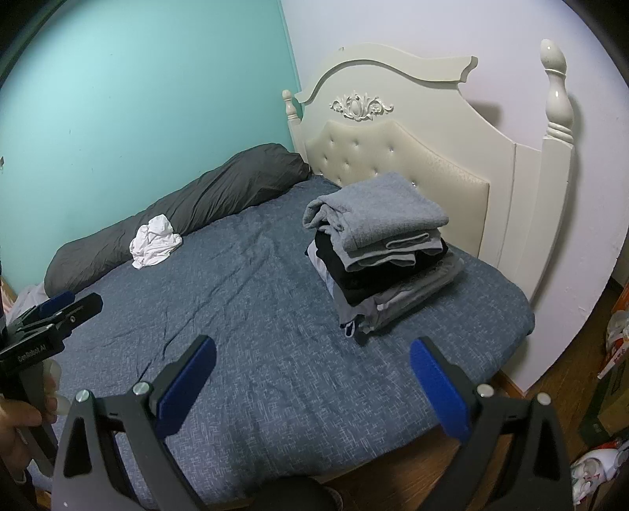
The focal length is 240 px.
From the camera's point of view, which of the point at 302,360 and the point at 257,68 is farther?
the point at 257,68

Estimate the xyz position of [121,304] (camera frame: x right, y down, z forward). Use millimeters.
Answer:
(-790, 151, 762)

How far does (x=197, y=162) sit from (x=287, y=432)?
143.5 cm

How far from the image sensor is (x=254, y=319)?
0.608 metres

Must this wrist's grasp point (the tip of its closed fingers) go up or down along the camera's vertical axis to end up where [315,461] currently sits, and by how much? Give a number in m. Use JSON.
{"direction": "down", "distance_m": 0.275}

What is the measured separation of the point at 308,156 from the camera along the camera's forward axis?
1.301 m

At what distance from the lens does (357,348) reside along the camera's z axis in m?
0.454

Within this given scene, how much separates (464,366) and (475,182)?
1.364 feet

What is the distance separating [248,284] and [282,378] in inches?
14.12

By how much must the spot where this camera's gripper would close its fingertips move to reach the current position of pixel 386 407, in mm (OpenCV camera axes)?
(123, 195, 211)

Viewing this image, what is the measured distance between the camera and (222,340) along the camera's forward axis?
56.9 cm

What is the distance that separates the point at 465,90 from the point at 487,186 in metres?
0.275

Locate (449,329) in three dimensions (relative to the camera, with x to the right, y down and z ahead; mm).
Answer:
(274, 123, 414)

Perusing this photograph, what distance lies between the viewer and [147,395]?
0.063m

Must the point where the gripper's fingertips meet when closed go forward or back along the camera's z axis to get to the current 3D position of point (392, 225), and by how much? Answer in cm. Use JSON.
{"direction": "forward", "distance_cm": 21.7}

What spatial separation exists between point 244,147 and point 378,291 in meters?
1.299

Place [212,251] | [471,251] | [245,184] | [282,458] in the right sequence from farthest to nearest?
[245,184] > [212,251] > [471,251] > [282,458]

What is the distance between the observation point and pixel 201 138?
1.173 meters

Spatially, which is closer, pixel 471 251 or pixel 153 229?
pixel 471 251

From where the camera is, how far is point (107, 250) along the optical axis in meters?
0.951

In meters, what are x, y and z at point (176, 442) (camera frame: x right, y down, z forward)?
(-0.276, 0.357, 0.336)

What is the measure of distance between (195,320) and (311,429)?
1.550 ft

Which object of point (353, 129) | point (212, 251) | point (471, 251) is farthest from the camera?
point (212, 251)

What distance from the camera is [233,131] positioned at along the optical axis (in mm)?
1234

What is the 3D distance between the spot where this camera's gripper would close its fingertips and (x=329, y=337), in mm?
386

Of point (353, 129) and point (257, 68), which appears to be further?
point (257, 68)

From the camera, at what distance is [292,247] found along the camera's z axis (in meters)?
0.835
